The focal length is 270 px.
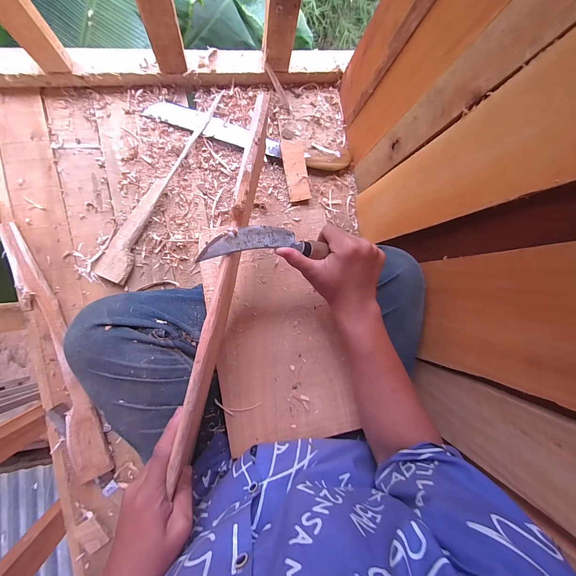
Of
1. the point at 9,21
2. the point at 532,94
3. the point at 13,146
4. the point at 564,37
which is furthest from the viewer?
the point at 13,146

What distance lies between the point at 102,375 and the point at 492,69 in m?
0.56

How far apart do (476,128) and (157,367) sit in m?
0.48

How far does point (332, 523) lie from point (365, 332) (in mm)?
181

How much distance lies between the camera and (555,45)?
0.768 feet

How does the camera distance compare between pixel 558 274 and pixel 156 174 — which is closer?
pixel 558 274

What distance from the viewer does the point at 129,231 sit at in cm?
53.4

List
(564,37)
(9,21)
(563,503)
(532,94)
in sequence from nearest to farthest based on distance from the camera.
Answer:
1. (564,37)
2. (532,94)
3. (563,503)
4. (9,21)

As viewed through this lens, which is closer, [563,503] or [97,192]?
[563,503]

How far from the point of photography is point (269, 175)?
60.2 cm

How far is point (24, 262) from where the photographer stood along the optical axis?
50.7 cm

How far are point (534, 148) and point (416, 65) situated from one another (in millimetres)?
230

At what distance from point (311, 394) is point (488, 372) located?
23.1cm

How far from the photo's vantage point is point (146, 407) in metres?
0.35

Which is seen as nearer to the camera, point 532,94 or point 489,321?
point 532,94

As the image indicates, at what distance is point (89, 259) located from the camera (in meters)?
0.54

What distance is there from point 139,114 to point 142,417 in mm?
566

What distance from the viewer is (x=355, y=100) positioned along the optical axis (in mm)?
551

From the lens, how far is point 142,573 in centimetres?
24.0

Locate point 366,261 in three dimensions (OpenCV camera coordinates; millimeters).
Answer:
(90, -30, 313)

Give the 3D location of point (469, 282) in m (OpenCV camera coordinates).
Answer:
(0.244, -0.007, 0.366)

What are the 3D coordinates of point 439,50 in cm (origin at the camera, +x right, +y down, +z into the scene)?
(19.4, -30.6, 35.1)

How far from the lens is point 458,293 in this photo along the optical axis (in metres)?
0.39
